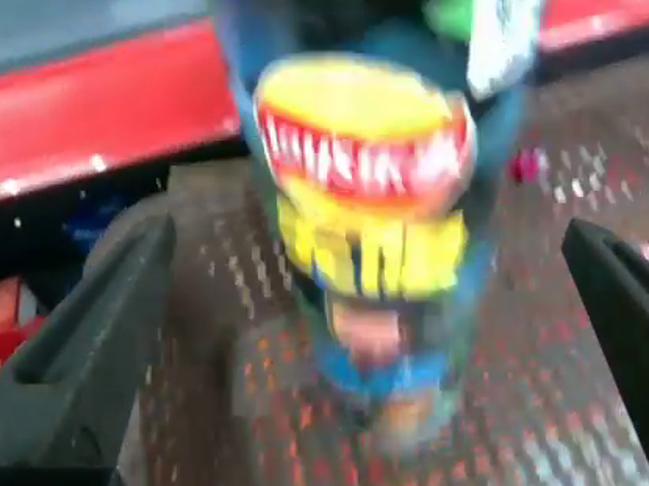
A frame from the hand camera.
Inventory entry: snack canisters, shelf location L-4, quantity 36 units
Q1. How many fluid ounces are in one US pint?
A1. There are 16 US fluid ounces in one US pint.

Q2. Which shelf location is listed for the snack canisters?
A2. The snack canisters are listed at shelf location L-4.

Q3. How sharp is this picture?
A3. The picture is quite blurry, with the printed details smeared.

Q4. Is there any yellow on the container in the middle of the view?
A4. Yes, there is.

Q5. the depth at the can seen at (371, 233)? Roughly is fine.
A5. 105 mm.

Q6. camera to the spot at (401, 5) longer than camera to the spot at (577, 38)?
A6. No.

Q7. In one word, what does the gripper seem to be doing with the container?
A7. Grasping

